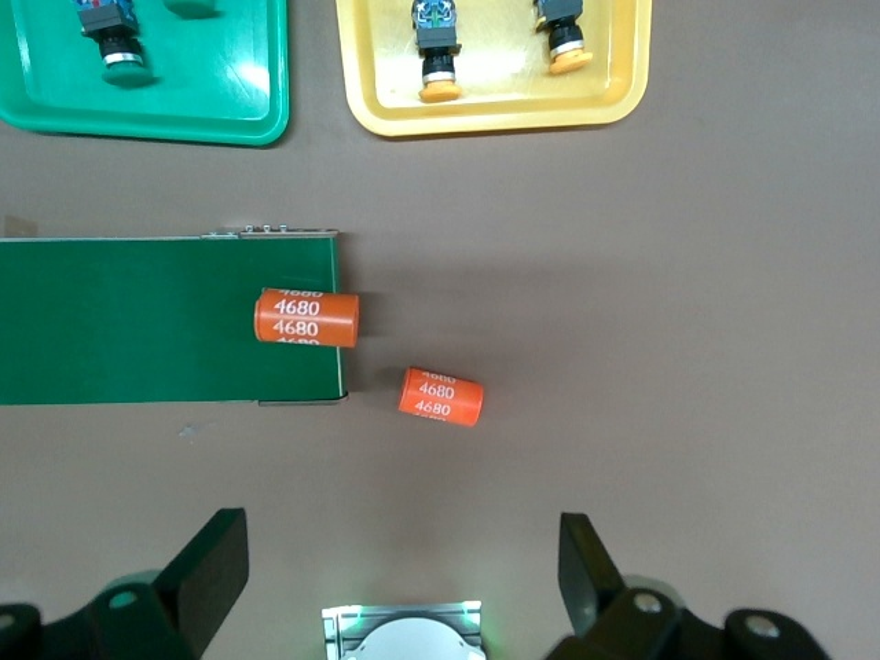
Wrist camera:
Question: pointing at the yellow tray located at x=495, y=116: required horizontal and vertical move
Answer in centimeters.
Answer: Right: 6 centimetres / up: 22 centimetres

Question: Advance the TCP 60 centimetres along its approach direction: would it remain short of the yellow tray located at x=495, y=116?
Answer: No

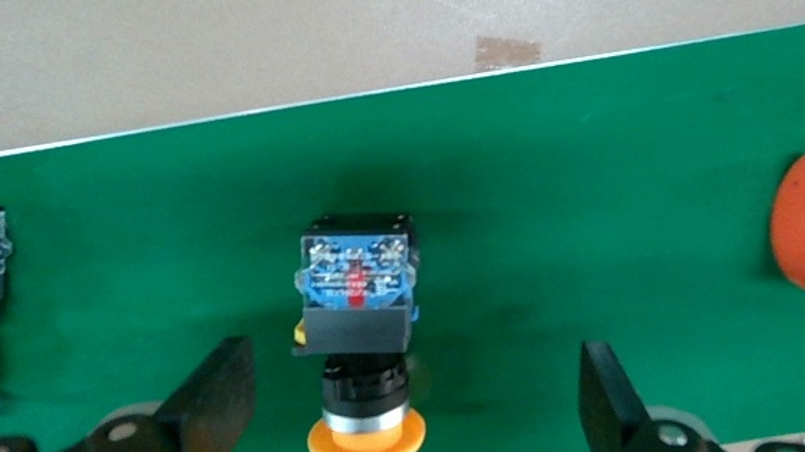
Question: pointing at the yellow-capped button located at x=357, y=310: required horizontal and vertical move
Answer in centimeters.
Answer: Left: 2 centimetres / up: 2 centimetres

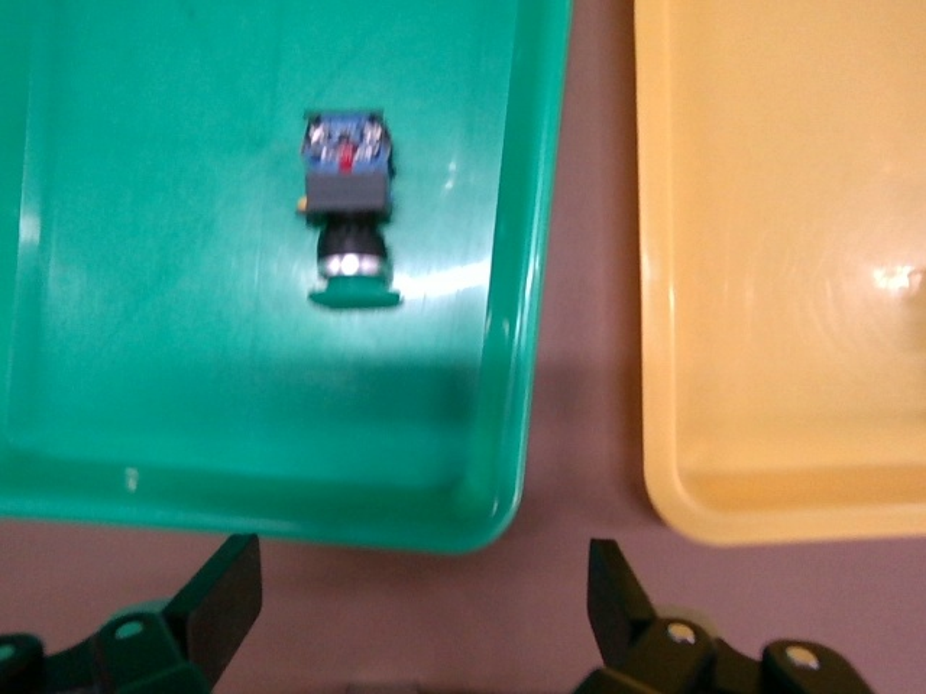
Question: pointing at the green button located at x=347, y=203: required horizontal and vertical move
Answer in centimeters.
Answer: Left: 4 centimetres / up: 11 centimetres

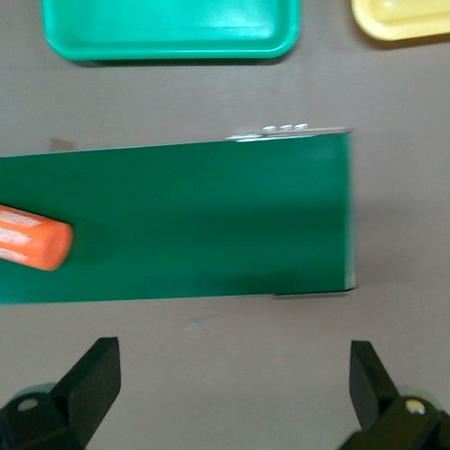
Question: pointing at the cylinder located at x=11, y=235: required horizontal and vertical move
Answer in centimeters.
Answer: Left: 21 centimetres / up: 1 centimetre

